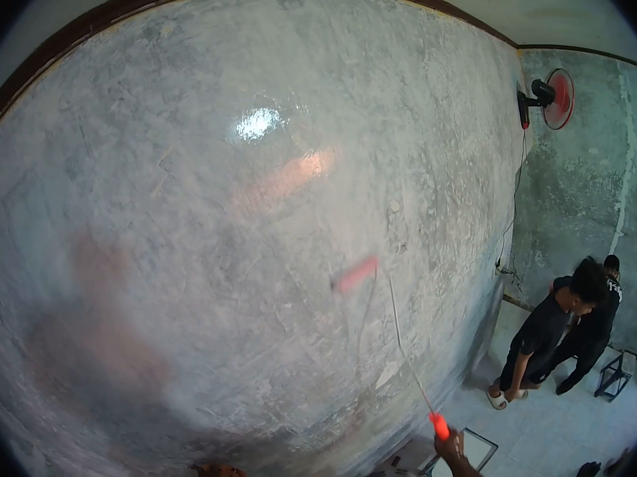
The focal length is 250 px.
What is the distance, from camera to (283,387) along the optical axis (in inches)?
18.78

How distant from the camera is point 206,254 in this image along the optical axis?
32.9 cm

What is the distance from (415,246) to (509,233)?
40.75 inches

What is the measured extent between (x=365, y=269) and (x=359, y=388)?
16.64 inches

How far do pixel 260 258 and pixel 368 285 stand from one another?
0.262 metres

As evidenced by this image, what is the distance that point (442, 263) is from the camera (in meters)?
0.702

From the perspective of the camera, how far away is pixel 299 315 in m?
0.447

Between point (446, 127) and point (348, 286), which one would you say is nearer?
point (348, 286)

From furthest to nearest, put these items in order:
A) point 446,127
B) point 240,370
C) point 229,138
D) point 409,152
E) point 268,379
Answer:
point 446,127
point 409,152
point 268,379
point 240,370
point 229,138

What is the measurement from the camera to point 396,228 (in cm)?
52.9

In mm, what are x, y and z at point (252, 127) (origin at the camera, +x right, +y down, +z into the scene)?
(-93, -157, 314)

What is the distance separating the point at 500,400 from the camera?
1319 mm

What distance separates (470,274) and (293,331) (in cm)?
81.5

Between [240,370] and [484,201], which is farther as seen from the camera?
[484,201]

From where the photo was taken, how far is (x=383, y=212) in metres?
0.494

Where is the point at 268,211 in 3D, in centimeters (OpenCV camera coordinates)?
(-7.5, -4.1, 36.3)

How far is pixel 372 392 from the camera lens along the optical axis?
703 mm

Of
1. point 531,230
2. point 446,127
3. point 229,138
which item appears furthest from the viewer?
point 531,230

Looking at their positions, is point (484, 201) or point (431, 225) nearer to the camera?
point (431, 225)

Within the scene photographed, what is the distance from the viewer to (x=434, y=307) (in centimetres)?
75.4

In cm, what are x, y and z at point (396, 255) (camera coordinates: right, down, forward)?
(18.2, 4.0, 55.3)

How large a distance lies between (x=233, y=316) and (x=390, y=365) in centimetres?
57.4

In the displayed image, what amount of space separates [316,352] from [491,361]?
102.51 inches
